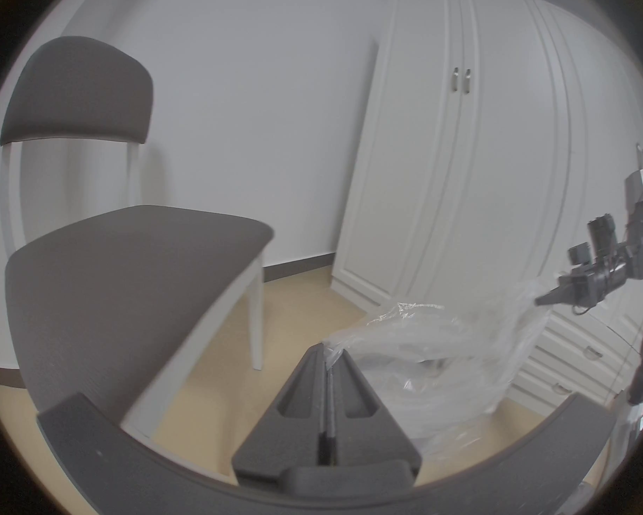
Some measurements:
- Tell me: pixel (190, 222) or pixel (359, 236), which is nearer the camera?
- Pixel (190, 222)
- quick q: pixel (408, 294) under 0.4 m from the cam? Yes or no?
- No
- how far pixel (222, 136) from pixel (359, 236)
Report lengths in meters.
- Around 0.684 m
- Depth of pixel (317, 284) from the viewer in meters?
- Around 1.024 m
